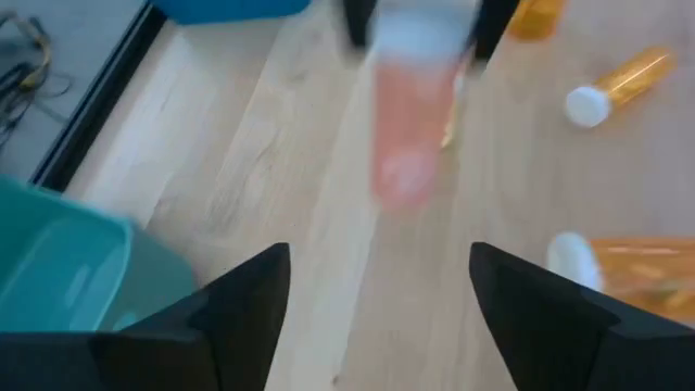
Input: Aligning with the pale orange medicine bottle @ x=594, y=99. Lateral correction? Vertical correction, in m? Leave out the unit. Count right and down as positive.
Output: [+0.138, -0.040]
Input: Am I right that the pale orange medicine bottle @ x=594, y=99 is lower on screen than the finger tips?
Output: no
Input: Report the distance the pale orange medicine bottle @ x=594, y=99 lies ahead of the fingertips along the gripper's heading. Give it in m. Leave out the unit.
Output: 0.124
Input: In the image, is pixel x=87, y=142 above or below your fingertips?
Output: above
